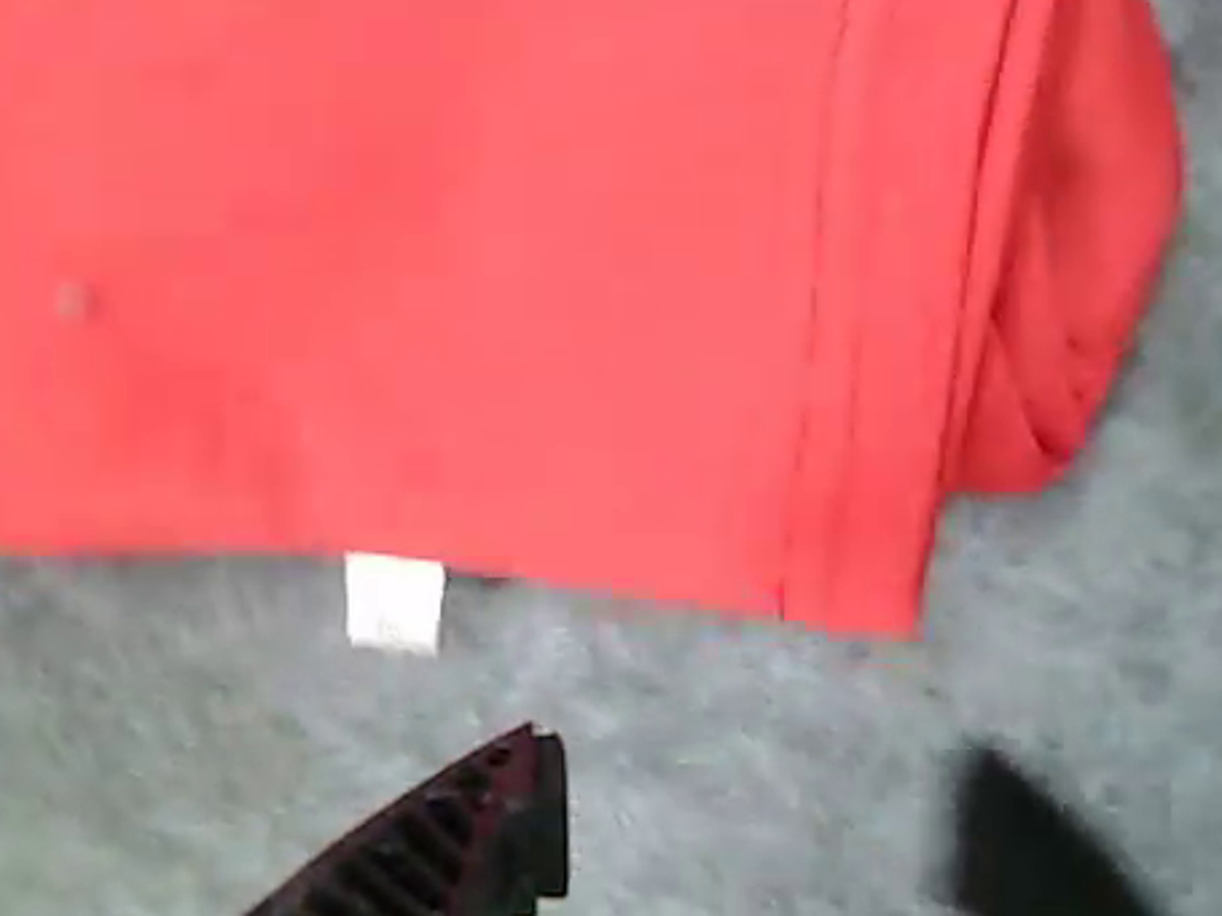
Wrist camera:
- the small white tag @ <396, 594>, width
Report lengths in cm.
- About 1.5 cm
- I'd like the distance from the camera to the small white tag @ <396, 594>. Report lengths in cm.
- About 20.1 cm
